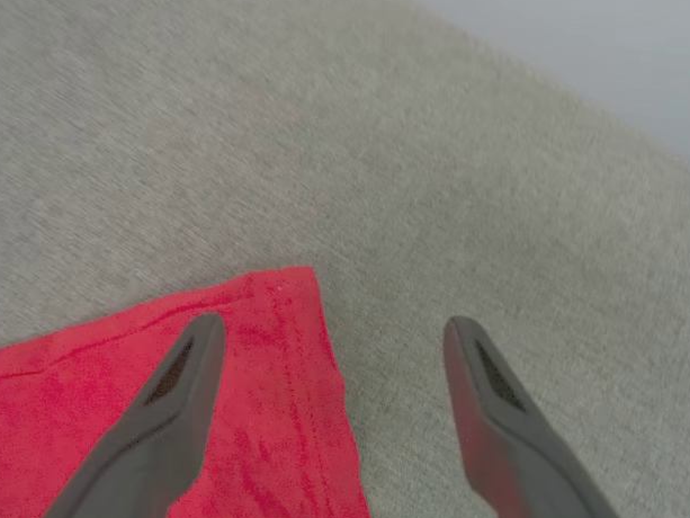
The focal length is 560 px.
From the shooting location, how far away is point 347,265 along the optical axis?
0.205 m

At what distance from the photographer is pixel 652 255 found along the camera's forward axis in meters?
0.216

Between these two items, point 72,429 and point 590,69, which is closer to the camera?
point 72,429

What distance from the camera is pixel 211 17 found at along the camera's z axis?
234mm

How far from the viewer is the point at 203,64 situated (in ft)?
0.742

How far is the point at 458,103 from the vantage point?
23.1cm

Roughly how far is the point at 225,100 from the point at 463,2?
0.961 ft

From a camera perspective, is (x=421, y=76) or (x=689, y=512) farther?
(x=421, y=76)

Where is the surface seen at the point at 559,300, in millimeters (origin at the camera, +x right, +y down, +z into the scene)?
(79, 15, 207)

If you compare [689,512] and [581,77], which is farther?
[581,77]

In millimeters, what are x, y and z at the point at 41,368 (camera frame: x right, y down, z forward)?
(-104, 38, 185)

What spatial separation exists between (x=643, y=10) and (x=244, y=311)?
1.113ft

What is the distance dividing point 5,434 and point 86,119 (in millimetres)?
119

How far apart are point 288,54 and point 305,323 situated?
0.114 metres

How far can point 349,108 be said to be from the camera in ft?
0.739

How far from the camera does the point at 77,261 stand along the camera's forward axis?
19.9 cm

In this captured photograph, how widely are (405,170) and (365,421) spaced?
9.6cm

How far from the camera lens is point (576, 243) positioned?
0.215 meters

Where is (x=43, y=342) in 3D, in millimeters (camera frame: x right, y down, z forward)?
(-105, 29, 188)

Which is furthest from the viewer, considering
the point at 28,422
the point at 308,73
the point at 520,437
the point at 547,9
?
the point at 547,9

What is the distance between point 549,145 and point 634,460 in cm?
12.3

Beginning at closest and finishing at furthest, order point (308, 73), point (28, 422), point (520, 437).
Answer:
point (520, 437)
point (28, 422)
point (308, 73)

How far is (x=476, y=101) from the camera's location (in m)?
0.232
